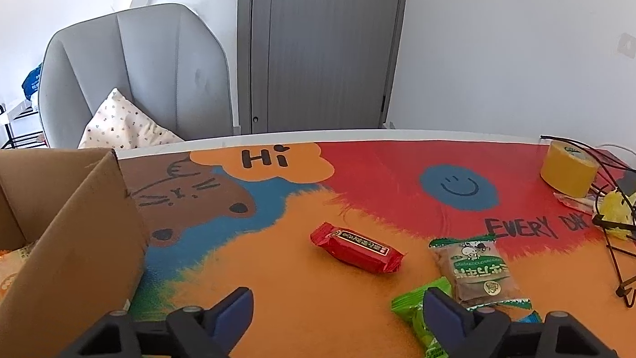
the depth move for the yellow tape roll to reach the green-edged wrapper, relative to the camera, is closer
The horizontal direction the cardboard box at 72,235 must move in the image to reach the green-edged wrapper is right.
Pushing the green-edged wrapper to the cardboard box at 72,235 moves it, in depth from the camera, closer
